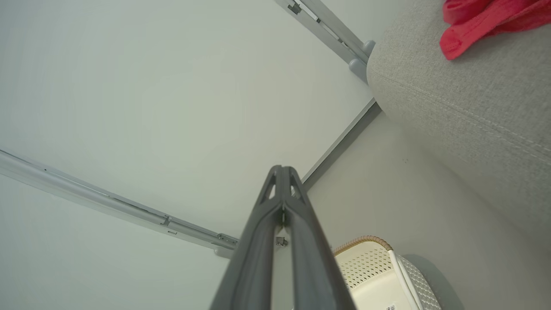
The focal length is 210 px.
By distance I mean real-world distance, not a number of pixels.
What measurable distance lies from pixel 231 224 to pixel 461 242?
89.2 centimetres

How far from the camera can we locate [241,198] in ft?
3.201

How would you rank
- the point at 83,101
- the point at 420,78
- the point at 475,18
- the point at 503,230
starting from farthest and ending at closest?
the point at 83,101 > the point at 503,230 > the point at 420,78 > the point at 475,18

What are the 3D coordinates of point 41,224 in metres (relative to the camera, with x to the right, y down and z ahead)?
(-0.742, 0.224, 0.634)

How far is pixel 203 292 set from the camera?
778mm

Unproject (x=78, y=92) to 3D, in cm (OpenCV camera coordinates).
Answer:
(-66.9, -21.3, 69.4)

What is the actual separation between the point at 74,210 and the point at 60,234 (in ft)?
0.301

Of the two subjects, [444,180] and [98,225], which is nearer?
[444,180]

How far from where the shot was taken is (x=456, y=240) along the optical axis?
16.82 inches

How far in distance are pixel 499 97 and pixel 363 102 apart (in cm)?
63.4

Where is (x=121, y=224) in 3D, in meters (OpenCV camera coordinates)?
(-0.574, 0.263, 0.780)

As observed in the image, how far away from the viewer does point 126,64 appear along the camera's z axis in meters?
0.672

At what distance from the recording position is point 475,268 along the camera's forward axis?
0.379 m

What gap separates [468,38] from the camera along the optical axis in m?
0.190

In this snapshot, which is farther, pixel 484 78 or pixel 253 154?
pixel 253 154

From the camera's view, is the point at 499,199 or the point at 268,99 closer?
the point at 499,199

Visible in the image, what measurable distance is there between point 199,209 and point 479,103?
3.347ft

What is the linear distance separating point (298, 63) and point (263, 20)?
0.169m

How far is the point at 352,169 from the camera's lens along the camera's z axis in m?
0.811

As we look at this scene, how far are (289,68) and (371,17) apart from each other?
0.294 meters

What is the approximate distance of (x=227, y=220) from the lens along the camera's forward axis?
3.416ft

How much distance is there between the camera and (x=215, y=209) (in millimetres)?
1000

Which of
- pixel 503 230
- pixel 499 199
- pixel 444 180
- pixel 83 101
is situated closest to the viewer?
pixel 499 199
